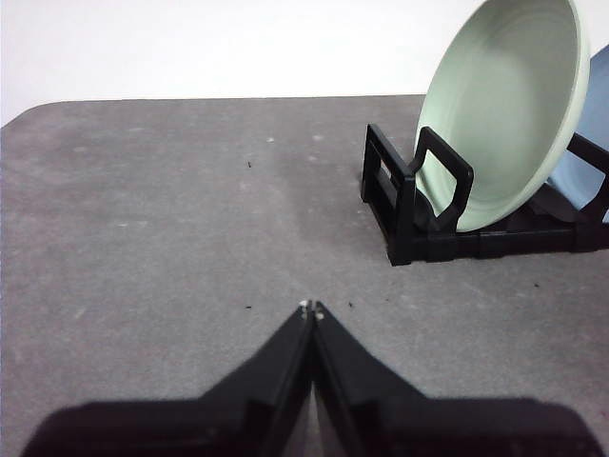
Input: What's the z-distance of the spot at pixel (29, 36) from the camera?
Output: 639 millimetres
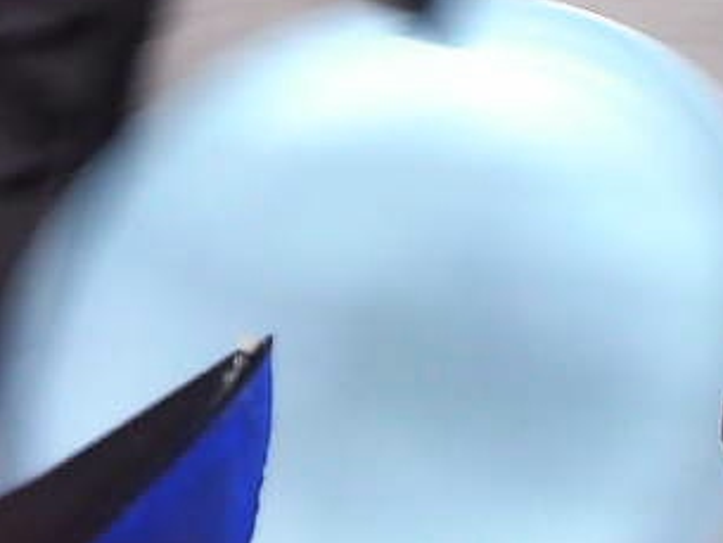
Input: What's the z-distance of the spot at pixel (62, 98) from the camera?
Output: 397 millimetres
